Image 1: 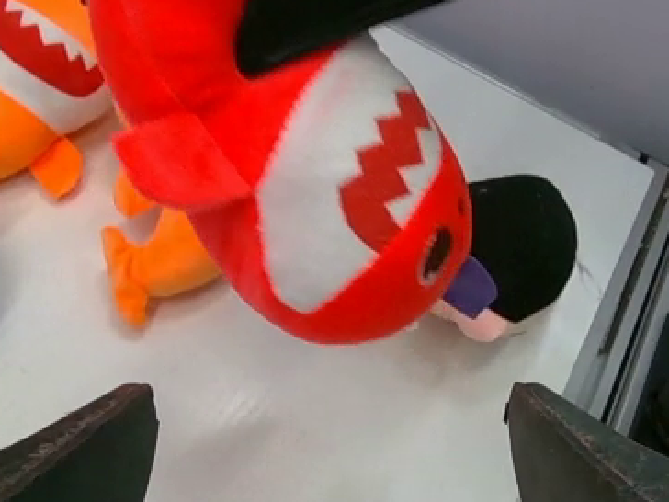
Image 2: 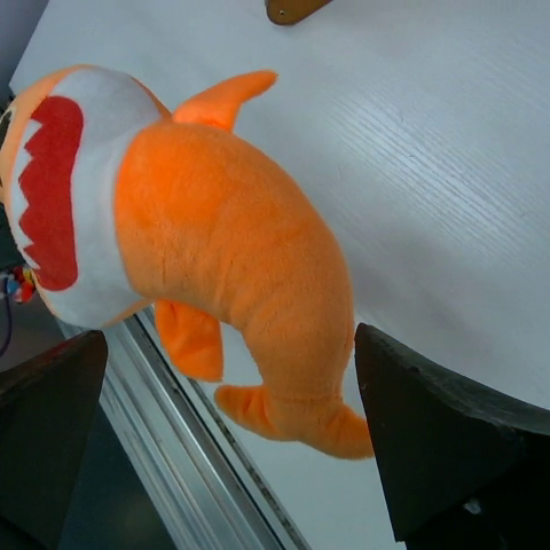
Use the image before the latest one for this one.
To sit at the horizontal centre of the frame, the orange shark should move right.
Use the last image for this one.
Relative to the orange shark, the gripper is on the right.
